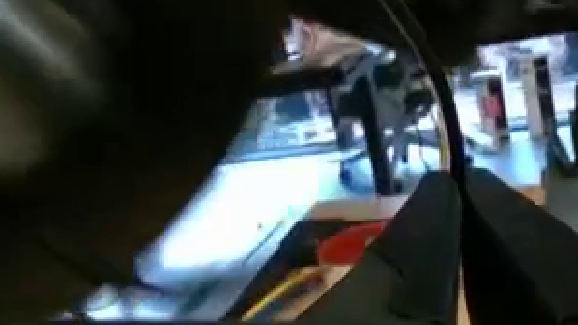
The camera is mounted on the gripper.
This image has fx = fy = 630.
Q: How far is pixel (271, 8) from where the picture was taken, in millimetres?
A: about 106 mm
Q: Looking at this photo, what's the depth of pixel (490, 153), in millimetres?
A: about 3170 mm
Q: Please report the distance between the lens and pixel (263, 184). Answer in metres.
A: about 3.52 m
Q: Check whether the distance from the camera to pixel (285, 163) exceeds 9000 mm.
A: nope
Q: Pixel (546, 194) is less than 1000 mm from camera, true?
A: yep
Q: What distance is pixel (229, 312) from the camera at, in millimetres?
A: about 640 mm
